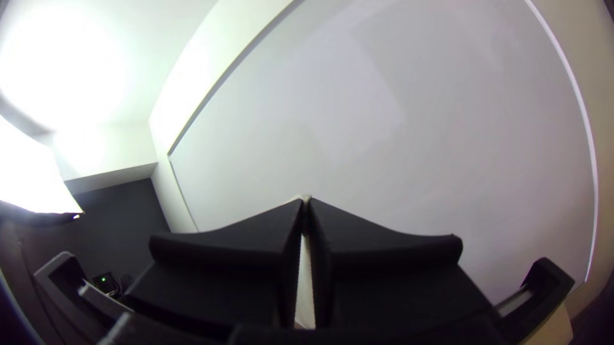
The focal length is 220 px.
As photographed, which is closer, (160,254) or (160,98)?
(160,254)

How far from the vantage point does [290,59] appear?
68.1cm

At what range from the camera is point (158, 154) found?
134.4 centimetres

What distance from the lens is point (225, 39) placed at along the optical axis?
0.834 meters

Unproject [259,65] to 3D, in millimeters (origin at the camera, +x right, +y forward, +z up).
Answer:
(-174, 747, 294)

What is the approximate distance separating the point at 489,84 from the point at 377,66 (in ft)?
1.053

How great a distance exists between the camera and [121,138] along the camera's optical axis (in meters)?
1.213

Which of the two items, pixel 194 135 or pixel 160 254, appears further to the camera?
pixel 194 135

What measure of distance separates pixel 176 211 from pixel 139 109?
787 millimetres

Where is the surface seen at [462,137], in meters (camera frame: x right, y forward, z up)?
(0.402, 0.466, 0.023)

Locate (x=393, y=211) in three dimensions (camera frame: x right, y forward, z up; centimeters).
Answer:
(24.7, 57.8, -18.8)

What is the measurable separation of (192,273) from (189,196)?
4.196 feet

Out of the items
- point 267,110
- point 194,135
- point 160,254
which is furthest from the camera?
point 194,135

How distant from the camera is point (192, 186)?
107.4 cm

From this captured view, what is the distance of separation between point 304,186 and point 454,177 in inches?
18.08

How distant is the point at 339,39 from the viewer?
59.1 cm

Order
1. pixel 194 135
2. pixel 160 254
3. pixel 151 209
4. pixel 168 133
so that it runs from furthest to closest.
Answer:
pixel 151 209 → pixel 168 133 → pixel 194 135 → pixel 160 254

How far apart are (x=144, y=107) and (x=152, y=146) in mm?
314

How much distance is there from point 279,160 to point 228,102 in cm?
34.2

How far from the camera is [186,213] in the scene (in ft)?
3.898

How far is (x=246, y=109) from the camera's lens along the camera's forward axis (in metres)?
0.798

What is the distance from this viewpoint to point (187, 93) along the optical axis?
1029 millimetres

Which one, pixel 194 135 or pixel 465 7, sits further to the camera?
pixel 194 135
